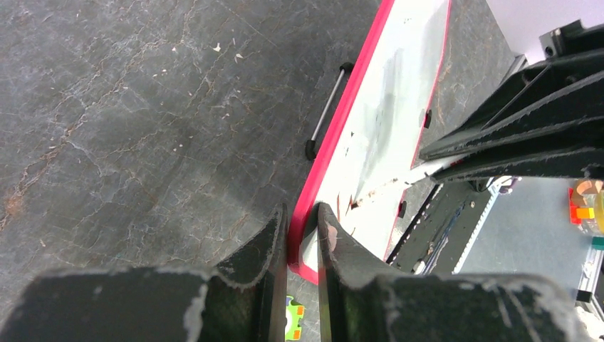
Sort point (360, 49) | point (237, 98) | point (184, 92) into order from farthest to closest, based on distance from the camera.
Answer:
point (360, 49) → point (237, 98) → point (184, 92)

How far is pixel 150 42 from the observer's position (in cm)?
30.5

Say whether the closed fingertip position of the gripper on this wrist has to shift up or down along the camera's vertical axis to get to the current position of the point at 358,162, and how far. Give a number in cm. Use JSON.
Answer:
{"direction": "up", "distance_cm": 2.4}

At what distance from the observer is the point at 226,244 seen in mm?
323

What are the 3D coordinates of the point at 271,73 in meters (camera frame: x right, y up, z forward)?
(-0.042, 0.119, 0.372)

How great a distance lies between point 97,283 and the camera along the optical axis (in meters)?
0.033

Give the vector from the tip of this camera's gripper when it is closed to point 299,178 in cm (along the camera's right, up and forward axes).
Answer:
(-0.7, 1.1, 22.7)

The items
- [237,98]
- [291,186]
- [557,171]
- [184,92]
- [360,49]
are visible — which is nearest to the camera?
[557,171]

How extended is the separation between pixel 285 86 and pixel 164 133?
6.01 inches

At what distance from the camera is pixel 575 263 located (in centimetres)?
73.9

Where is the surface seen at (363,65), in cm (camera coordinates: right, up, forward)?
(2.9, 5.4, 15.6)

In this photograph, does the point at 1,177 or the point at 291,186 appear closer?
the point at 1,177

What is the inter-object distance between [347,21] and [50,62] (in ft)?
1.165

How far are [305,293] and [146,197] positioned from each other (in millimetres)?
205

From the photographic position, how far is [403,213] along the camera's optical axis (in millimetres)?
452

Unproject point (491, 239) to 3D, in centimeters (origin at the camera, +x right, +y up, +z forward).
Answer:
(34.3, -12.6, 57.0)

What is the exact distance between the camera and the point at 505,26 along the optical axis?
2.317ft

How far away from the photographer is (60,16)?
269mm

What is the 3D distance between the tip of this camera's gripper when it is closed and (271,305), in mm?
88

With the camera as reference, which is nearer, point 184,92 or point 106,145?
point 106,145

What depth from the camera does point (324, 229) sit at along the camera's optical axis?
0.357ft

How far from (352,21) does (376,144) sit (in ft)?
1.032

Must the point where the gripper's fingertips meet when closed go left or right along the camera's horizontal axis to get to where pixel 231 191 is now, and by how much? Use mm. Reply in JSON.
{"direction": "left", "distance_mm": 79}

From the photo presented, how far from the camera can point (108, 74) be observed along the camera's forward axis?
283mm

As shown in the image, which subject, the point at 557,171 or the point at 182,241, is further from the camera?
the point at 182,241

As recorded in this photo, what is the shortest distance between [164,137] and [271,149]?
0.375ft

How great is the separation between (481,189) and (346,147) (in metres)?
0.507
